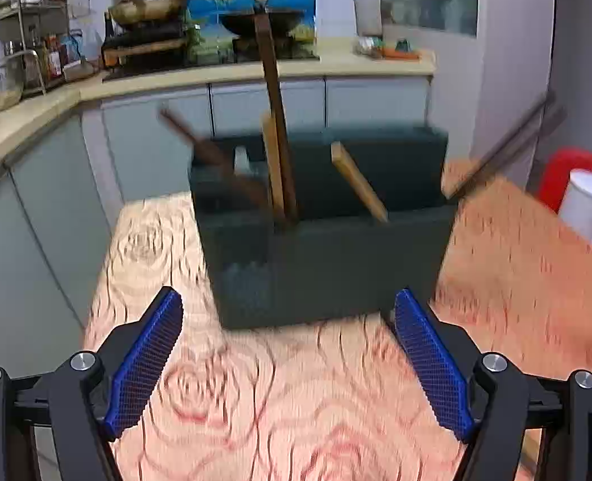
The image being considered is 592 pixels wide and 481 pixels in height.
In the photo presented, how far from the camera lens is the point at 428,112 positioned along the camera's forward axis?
1120 mm

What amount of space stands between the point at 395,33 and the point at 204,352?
1.426 metres

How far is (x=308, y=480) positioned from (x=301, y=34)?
1.591 meters

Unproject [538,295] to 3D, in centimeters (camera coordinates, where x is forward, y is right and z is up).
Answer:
(32.6, 27.7, -7.1)

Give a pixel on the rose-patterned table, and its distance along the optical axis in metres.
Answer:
(287, 451), 0.221 metres

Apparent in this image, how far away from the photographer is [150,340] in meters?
0.089

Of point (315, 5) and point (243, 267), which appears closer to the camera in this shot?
point (243, 267)

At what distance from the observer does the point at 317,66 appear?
38.44 inches

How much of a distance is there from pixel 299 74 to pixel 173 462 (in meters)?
1.030

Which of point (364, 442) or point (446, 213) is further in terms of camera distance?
point (446, 213)

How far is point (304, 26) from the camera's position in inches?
53.05

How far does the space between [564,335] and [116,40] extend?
134.4 cm

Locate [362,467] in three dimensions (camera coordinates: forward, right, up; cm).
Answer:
(20.8, 4.8, -16.4)

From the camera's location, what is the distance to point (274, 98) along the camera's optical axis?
170mm

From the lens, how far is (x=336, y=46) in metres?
1.362

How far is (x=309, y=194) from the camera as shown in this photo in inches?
11.04

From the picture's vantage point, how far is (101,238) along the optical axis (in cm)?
109.8

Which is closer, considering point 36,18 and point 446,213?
point 446,213
